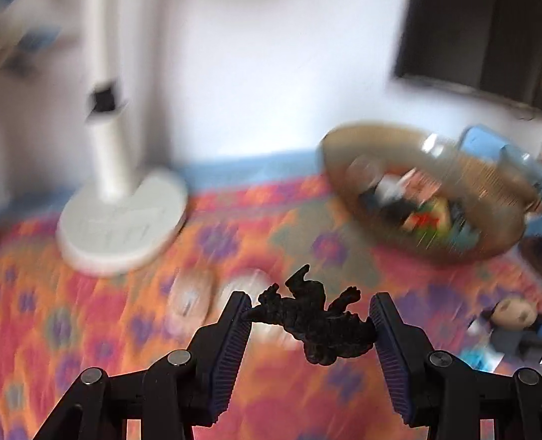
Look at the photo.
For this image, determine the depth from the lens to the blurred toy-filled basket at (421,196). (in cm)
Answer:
37.4 centimetres
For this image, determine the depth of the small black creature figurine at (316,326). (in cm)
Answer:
10.7 centimetres
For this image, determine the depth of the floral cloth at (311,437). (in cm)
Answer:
17.3 centimetres
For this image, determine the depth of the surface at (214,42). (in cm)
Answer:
34.5 centimetres
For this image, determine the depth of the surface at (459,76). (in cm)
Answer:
38.0 centimetres
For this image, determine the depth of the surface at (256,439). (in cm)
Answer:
17.1 centimetres
